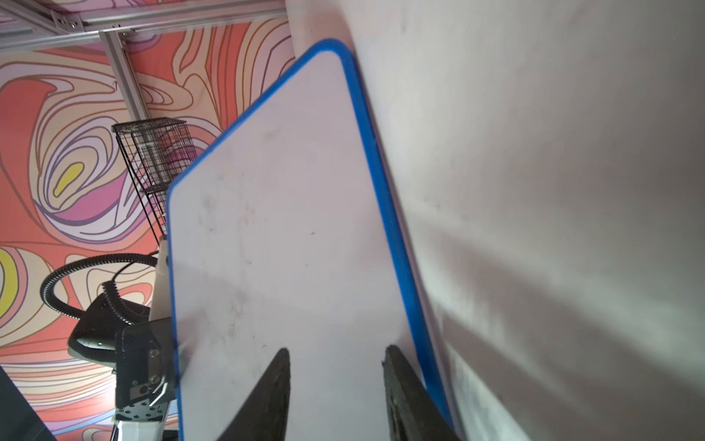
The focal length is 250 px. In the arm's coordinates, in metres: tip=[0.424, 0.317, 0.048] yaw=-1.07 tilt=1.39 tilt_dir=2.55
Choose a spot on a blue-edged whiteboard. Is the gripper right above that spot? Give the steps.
Blue-edged whiteboard: at (290, 261)
Where the gripper would land: (423, 342)
Error right in the picture ≈ -0.056 m
Error up in the picture ≈ -0.022 m, ignoring height (the point only appears above the landing spot because of the viewpoint)
Picture right, in the arm's axes = (cos(yaw), sin(yaw)) = (cos(-1.07), sin(-1.07)) = (0.480, -0.877)
Picture up, in the arm's axes = (-sin(yaw), cos(yaw)) = (0.877, 0.480)
Move = error right · picture right + error up · picture up = -0.056 · (0.480, -0.877) + (-0.022) · (0.877, 0.480) = (-0.046, 0.039) m
Goal = tip + move = (0.424, 0.317) + (-0.046, 0.039) = (0.378, 0.356) m
Length of the move = √((-0.046)² + 0.039²) = 0.060 m
Lined up (within 0.02 m)? 0.060 ≥ 0.02, so no
